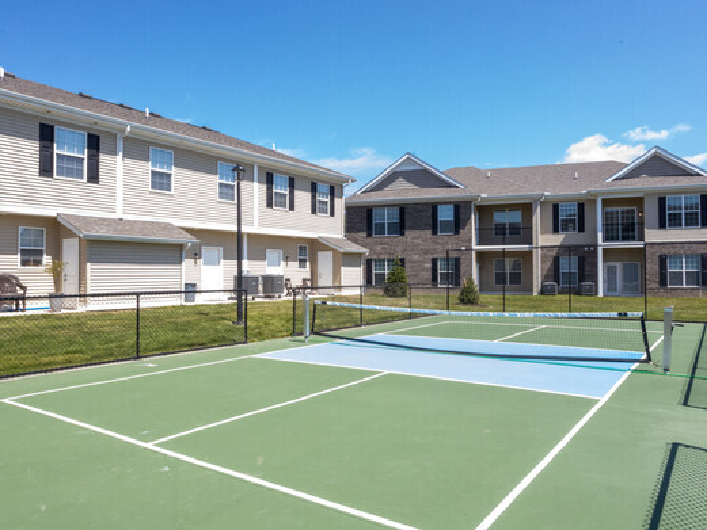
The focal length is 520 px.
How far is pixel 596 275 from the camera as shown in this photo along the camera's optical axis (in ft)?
98.5

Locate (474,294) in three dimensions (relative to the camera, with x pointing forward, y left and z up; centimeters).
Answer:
(2545, -594, -146)

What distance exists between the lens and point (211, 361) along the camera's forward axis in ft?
36.2

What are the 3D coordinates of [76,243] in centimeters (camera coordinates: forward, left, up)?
(1750, 917, 72)

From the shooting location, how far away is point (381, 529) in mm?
3766

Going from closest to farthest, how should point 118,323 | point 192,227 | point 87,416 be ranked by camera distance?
point 87,416 < point 118,323 < point 192,227

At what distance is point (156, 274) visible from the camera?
64.9ft

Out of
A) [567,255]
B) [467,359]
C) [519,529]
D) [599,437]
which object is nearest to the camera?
[519,529]

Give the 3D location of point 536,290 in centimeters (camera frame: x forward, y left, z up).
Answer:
(3120, -1106, -155)

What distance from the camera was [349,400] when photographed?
7547 millimetres

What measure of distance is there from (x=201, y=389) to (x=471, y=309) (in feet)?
56.6

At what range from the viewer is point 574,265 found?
1218 inches

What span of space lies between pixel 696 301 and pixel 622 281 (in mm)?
5691

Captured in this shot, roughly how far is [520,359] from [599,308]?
14399 millimetres

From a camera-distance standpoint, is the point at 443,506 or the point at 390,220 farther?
the point at 390,220

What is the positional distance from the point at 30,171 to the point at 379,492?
17.1 m

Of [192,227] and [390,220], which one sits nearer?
[192,227]

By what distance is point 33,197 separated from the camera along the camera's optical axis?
1692 centimetres

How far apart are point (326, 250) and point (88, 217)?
41.4 feet

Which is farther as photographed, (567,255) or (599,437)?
(567,255)

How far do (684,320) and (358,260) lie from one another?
649 inches

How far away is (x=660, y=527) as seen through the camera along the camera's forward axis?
371 centimetres

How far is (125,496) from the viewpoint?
14.4 feet
